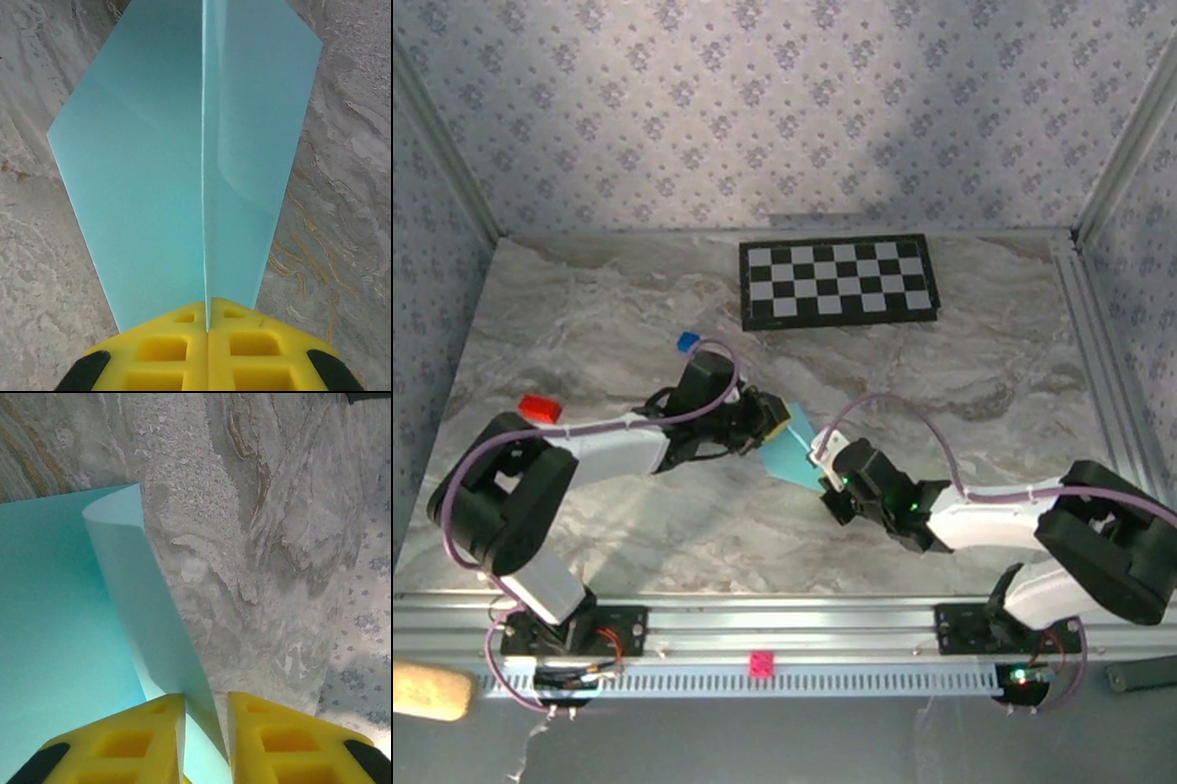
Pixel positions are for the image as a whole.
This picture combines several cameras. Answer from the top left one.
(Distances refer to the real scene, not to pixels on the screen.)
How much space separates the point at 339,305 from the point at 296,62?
11.2 cm

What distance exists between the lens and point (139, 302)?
11.1 centimetres

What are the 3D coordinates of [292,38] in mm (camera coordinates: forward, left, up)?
(158, -49, 79)

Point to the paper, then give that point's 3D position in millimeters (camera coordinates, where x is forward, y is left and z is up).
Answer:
[146,171], at (128, 19, 10)

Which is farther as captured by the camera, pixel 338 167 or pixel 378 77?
pixel 378 77

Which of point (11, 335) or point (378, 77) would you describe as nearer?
point (11, 335)

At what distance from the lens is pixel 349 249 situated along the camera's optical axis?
0.124 m

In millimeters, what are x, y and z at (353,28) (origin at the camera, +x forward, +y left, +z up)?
(167, -85, 89)

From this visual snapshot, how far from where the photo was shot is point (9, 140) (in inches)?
4.99

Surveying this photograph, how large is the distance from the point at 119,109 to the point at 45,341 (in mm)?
92

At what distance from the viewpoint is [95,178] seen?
12.6cm

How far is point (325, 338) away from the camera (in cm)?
11.2

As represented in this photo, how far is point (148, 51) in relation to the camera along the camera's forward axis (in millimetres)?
148

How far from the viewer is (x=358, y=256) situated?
12.3 centimetres

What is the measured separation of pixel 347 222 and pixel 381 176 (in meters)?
0.028

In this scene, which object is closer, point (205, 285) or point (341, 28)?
point (205, 285)

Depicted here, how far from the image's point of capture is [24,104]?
133mm

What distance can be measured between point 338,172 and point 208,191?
58 millimetres
